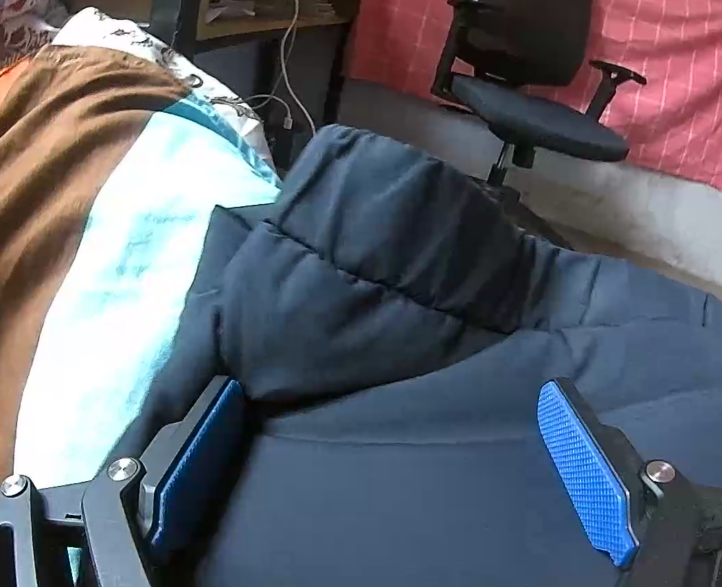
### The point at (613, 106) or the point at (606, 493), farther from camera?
The farther one is the point at (613, 106).

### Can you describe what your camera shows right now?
Two blue-padded gripper fingers are over a dark padded garment lying by a brown, white and light blue cloth, with an office chair, a desk and a red checked cloth behind.

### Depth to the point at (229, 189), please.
Close to 210 mm.

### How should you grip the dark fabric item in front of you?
Pinch a raised fold gently.

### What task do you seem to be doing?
I seem to be handling or folding a dark padded garment.

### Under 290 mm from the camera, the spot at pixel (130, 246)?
yes

